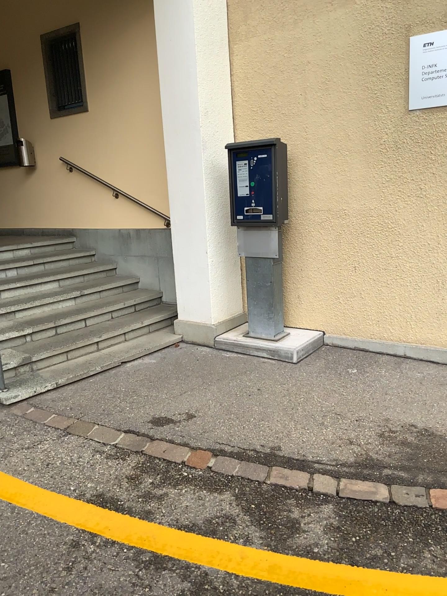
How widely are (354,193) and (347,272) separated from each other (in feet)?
2.18

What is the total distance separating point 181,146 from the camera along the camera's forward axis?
426cm

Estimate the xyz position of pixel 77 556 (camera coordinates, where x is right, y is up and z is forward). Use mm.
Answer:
(-611, -1111, 2074)

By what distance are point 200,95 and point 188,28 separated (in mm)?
520

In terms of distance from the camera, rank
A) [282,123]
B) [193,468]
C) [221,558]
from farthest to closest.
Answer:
[282,123]
[193,468]
[221,558]

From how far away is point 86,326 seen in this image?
450 centimetres

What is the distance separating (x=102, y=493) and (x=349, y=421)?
59.5 inches

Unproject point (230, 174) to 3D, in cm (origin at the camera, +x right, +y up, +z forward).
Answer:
(7, 100, 422)

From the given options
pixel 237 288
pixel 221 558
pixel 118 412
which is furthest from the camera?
pixel 237 288

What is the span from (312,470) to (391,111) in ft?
8.84

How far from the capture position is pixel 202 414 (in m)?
3.22

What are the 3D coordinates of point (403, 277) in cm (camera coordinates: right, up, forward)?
(144, 11, 395)

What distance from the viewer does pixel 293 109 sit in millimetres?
4164

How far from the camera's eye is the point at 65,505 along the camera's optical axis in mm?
2377

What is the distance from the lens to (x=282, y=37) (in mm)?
4105

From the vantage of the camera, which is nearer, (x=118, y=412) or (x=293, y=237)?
(x=118, y=412)

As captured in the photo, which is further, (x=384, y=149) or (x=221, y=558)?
(x=384, y=149)

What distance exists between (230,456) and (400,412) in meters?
1.15

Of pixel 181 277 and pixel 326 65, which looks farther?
pixel 181 277

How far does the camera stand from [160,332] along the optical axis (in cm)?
466

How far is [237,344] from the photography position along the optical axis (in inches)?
174

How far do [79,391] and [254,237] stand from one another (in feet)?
6.02

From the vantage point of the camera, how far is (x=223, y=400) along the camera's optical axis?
3.41 meters
